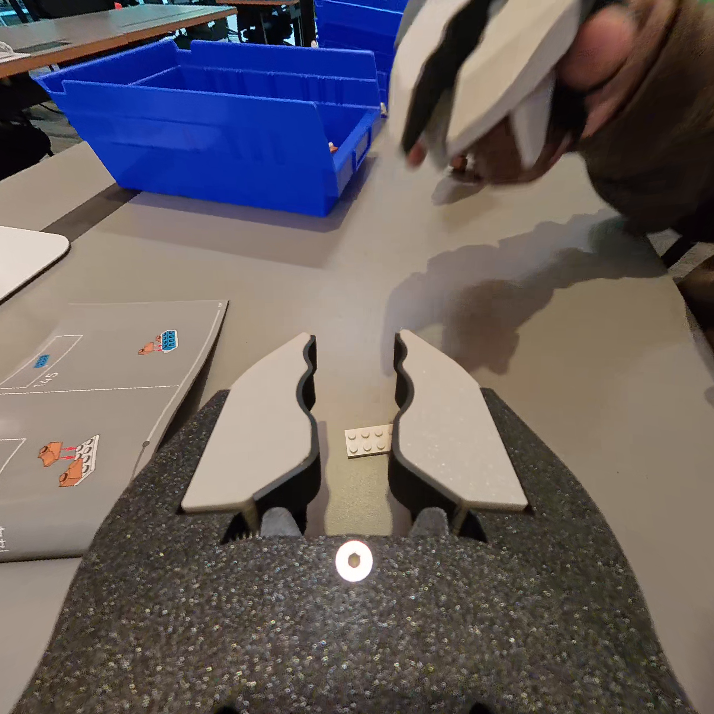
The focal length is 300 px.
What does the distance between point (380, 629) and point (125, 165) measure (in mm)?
468

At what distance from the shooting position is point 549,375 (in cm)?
20.8

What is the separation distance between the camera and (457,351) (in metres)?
0.221

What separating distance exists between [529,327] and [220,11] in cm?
314.3

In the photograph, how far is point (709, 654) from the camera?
0.125m

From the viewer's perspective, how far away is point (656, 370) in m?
0.210

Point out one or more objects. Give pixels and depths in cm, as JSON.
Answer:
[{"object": "shared grey table", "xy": [347, 251], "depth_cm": 29.3}, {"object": "pale lego plate", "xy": [369, 440], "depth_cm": 17.9}]

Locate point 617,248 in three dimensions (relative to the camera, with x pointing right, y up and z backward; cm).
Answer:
(25.8, 10.7, -29.6)

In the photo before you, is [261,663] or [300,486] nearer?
[261,663]

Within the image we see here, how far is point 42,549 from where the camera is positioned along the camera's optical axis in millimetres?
135

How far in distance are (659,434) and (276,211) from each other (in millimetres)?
381

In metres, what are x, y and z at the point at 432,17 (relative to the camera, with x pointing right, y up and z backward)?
(0.032, 0.143, -0.126)

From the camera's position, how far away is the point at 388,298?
10.02 inches

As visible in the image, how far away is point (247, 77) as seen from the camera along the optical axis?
1.324 ft

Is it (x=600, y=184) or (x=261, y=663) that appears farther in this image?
(x=600, y=184)

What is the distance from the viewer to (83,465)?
5.67 inches

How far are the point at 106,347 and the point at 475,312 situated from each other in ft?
0.916

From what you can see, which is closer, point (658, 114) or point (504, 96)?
point (504, 96)
